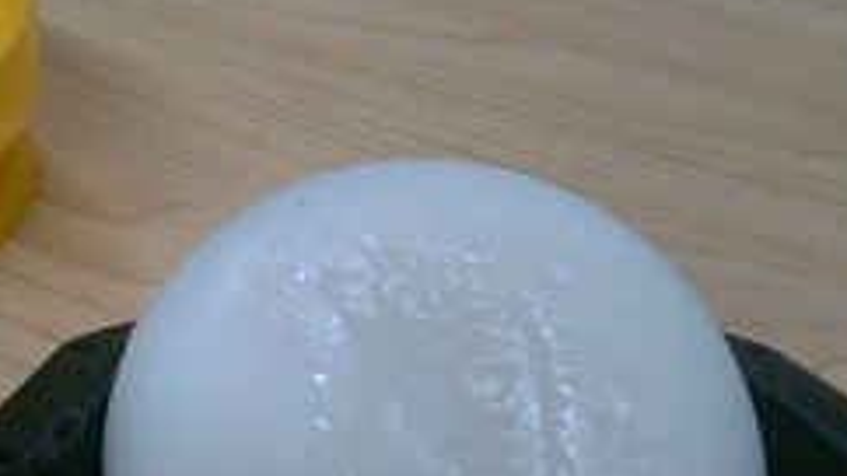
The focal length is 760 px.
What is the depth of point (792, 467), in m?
0.076
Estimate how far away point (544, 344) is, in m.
0.073
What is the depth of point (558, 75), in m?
0.211
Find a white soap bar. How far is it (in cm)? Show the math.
Pixel: (435, 453)
Edge pixels: (106, 463), (761, 463)
Apparent size = 761 − 106 = 655 px
Real size ≈ 6.3 cm
Distance from the camera = focal length × real size / apparent size = 760 × 6.3 / 655 = 7.3 cm
